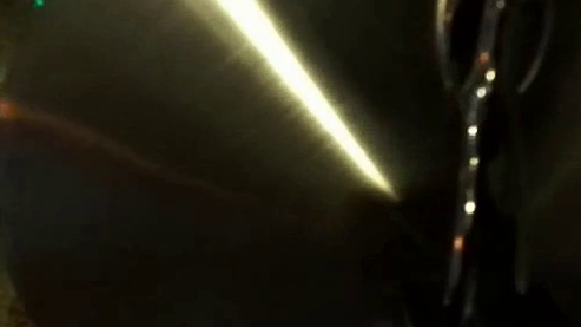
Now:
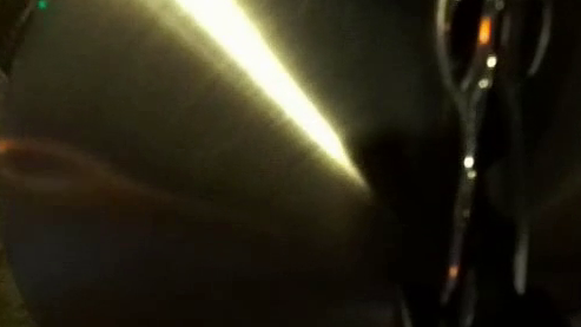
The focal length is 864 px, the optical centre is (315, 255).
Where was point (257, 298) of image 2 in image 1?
moved
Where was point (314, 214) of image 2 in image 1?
moved
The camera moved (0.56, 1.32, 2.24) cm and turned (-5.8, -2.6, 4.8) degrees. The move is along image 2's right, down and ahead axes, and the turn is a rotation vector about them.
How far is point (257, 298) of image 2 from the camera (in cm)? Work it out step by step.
In image 1: it moved, so can't triangulate
Depth ≈ 18.8 cm
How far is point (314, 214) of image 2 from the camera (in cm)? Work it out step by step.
In image 1: it moved, so can't triangulate
Depth ≈ 17.7 cm
